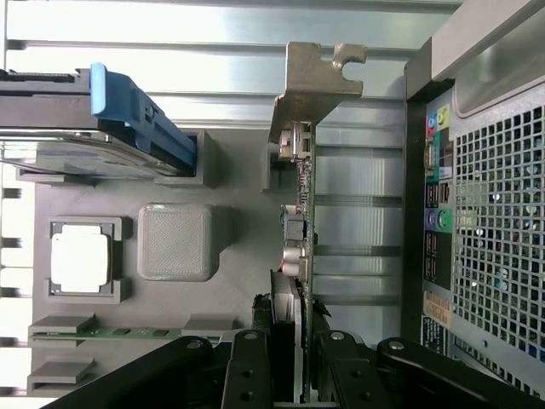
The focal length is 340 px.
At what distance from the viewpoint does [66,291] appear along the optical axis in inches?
9.84

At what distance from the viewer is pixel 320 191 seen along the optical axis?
270 millimetres

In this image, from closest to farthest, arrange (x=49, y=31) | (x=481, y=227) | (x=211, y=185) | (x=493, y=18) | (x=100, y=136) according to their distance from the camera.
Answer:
(x=100, y=136), (x=493, y=18), (x=481, y=227), (x=211, y=185), (x=49, y=31)

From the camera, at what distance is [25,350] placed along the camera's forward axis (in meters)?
0.268

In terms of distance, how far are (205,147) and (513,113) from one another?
17.6 centimetres

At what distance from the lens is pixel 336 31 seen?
27.0cm

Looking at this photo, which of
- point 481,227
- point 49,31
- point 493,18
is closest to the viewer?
point 493,18

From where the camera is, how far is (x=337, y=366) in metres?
0.086

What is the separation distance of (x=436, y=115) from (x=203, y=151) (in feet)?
0.543

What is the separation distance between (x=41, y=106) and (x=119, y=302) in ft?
0.581

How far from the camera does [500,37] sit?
0.160m

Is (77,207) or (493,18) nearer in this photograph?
(493,18)

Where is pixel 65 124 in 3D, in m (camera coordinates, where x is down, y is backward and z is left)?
(-0.028, -0.113, 0.070)

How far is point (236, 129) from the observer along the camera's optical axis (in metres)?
0.264

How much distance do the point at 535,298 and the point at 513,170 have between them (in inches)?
2.36

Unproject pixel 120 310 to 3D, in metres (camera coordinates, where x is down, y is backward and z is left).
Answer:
(0.080, -0.262, 0.119)

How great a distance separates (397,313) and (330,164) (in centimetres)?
13.2

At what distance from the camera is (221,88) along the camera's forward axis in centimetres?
27.0

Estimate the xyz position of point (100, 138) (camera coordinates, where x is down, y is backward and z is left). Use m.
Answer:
(-0.025, -0.120, 0.062)

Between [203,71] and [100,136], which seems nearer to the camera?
[100,136]

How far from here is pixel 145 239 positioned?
0.123m

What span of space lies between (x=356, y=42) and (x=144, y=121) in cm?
20.8

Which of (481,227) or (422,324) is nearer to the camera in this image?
(481,227)
